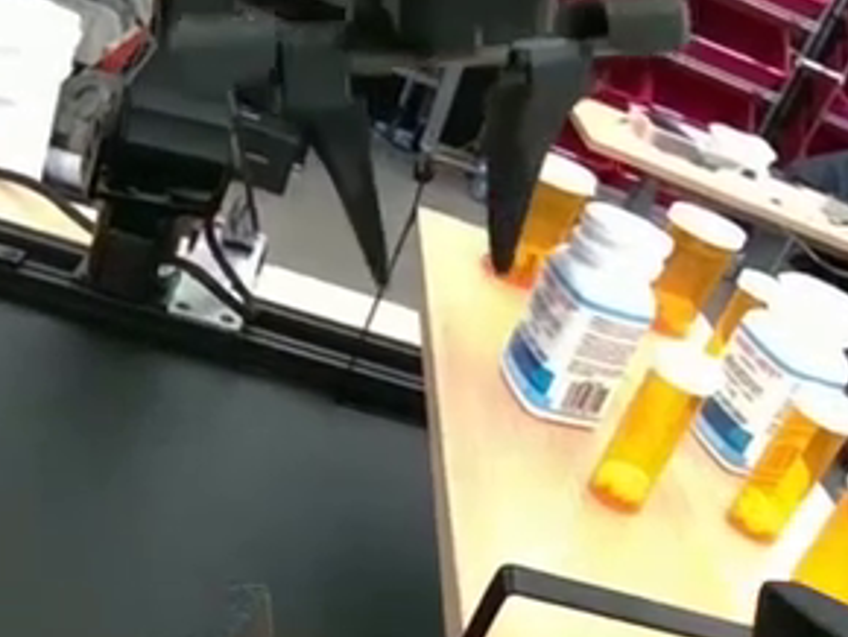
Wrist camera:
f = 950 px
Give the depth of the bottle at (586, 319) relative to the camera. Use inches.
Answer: The estimated depth of the bottle at (586, 319) from the camera is 14.8 in.
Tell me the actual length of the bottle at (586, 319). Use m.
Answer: Judging from the image, the bottle at (586, 319) is about 0.089 m long.
